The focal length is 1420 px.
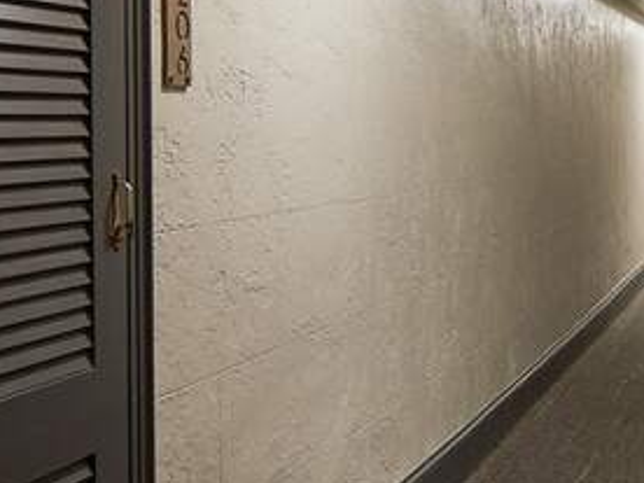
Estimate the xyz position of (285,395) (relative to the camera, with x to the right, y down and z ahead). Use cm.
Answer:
(-8, 35, 326)

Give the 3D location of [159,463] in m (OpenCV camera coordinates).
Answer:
(-0.30, 0.41, 2.64)

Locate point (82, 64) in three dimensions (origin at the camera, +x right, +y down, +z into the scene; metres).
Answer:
(-0.39, -0.29, 2.31)

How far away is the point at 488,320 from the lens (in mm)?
5326

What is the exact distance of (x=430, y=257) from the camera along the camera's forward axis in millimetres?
4483

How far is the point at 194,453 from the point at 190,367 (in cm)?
17

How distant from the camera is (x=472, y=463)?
4.94 m

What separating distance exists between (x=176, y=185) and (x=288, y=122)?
601 mm

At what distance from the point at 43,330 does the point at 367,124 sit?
1728 mm

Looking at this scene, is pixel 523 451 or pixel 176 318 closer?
pixel 176 318

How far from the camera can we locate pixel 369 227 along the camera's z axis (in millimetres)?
3849

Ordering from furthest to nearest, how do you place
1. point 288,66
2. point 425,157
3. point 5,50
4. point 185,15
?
point 425,157, point 288,66, point 185,15, point 5,50

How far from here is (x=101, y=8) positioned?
92.9 inches

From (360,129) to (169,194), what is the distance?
1177 mm

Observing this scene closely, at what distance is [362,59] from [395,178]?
46 cm

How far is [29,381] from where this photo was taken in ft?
7.16

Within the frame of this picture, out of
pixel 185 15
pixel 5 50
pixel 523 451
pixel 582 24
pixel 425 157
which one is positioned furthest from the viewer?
pixel 582 24

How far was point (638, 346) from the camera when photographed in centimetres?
762

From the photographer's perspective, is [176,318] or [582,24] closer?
[176,318]

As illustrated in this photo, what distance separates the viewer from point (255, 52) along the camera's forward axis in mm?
3017

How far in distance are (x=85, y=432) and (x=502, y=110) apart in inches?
138

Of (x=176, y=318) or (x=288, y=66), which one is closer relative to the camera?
(x=176, y=318)

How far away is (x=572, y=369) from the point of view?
6907 mm
